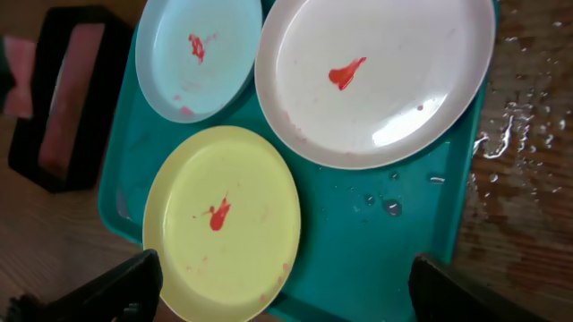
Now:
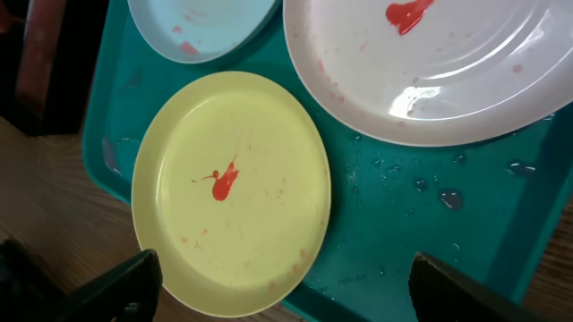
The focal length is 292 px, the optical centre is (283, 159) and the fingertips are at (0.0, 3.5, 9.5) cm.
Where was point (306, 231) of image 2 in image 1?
[286, 247]
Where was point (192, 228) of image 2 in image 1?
[194, 257]
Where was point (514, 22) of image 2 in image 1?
[412, 78]
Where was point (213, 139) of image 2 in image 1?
[209, 181]
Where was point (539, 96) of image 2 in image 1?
[435, 125]
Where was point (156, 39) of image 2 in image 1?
[160, 106]
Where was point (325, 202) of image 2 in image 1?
[297, 222]
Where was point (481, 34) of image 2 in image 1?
[394, 87]
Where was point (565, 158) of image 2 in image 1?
[460, 168]
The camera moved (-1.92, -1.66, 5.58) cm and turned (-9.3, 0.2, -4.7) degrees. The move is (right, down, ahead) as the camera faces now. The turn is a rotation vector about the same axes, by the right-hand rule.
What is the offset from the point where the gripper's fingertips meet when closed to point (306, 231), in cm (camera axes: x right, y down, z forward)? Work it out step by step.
Match in image 1: (286, 247)
Lens distortion: small
With the camera's turn undone = (286, 247) rotated by (9.3, -0.2, 4.7) degrees = (280, 197)
Shift in y = 197 - 231 = -34 px
Pixels from centre = 197 - 159 = 38 px
Depth = (focal length · move down - pixels from centre · move ahead) / shift = (292 · (-1.66) - 38 · 5.58) / (-34) = (-484.72 - 212.04) / (-34) = -696.76 / (-34) = 20.5 cm
Right of the camera = (x - centre x) · depth / focal length = (306 - 283) · 20.5 / 292 = 1.6 cm
Down from the camera = (y - centre y) · depth / focal length = (231 - 159) · 20.5 / 292 = 5.1 cm
From the fingertips = (right, down, depth) - fingertips = (1.6, 5.1, 20.5) - (0.0, 3.5, 9.5) = (1.6, 1.6, 11.0) cm
Between the fingers? no
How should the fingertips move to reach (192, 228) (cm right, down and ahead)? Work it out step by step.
Match in image 1: (194, 257)
Lens distortion: small
With the camera's turn undone = (194, 257) rotated by (9.3, -0.2, 4.7) degrees = (191, 199)
Shift in y = 199 - 228 = -29 px
Pixels from centre = 199 - 159 = 40 px
Depth = (focal length · move down - pixels from centre · move ahead) / shift = (292 · (-1.66) - 40 · 5.58) / (-29) = (-484.72 - 223.2) / (-29) = -707.92 / (-29) = 24.4 cm
Right of the camera = (x - centre x) · depth / focal length = (192 - 283) · 24.4 / 292 = -7.6 cm
Down from the camera = (y - centre y) · depth / focal length = (228 - 159) · 24.4 / 292 = 5.8 cm
From the fingertips = (right, down, depth) - fingertips = (-7.6, 5.8, 24.4) - (0.0, 3.5, 9.5) = (-7.6, 2.3, 14.9) cm
Between the fingers? no
